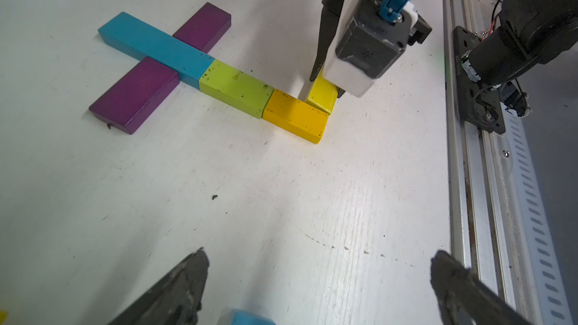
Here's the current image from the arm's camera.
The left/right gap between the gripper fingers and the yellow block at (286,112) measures 1.2in left.
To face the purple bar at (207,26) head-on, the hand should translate 4.5in left and 2.9in up.
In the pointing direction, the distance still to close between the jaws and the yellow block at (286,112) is 5.5in.
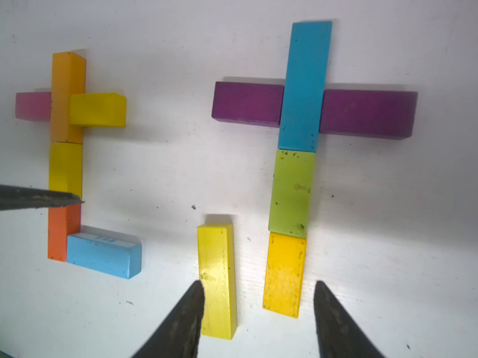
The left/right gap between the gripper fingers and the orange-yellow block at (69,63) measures 7.8in left.
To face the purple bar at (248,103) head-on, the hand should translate 0.2in left and 2.6in up.
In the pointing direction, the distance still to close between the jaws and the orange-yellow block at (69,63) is 7.0in.
